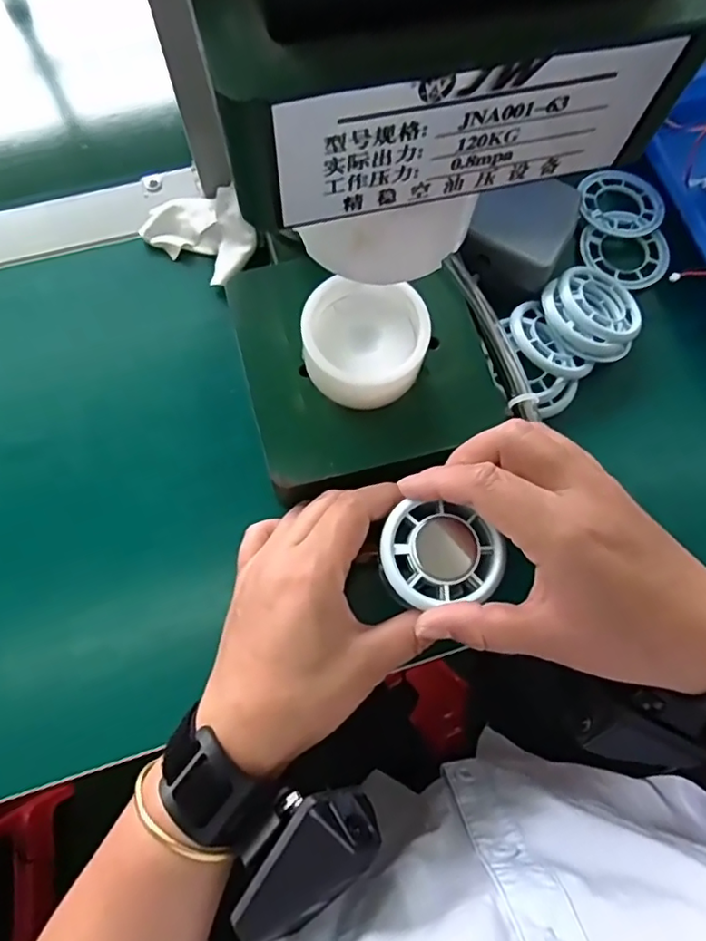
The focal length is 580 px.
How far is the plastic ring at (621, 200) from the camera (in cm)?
37.2
